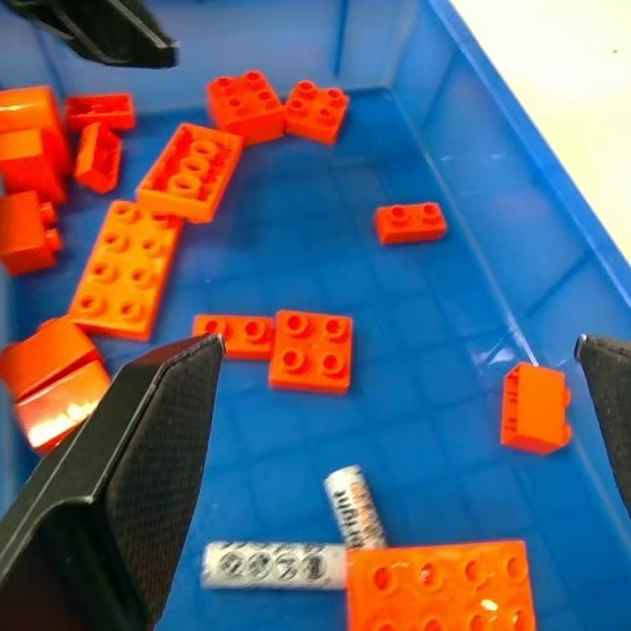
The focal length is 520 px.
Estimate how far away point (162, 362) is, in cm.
7.9
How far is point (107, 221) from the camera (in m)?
0.224
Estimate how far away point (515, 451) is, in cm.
20.4
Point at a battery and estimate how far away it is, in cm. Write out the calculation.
Position in the image: (233, 564)
Endpoints: (203, 564), (344, 566)
Apparent span = √((344 − 203)² + (566 − 564)²) = 141 px
Physical span ≈ 4.5 cm
Distance = focal length × physical span / apparent span = 520 × 4.5 / 141 = 16.6 cm
